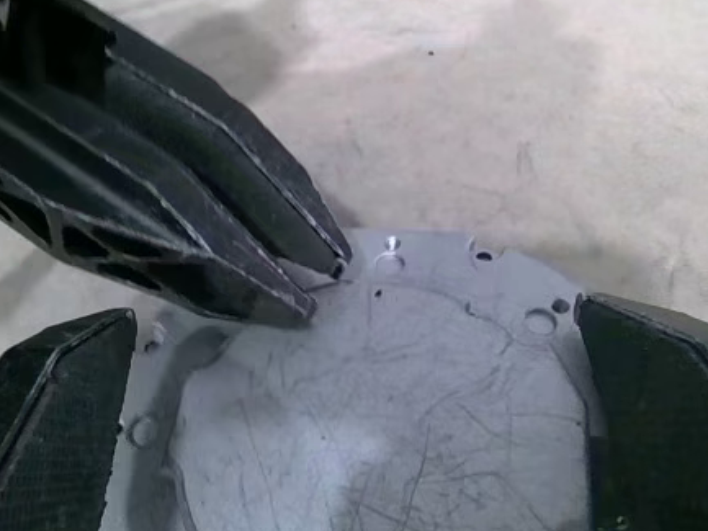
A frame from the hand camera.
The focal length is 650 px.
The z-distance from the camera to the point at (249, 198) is 11.2 cm.
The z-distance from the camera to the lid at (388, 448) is 9.3 cm.
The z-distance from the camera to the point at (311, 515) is 8.8 cm.
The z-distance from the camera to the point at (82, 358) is 7.8 cm.
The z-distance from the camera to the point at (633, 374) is 8.7 cm.
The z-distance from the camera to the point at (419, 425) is 9.5 cm.
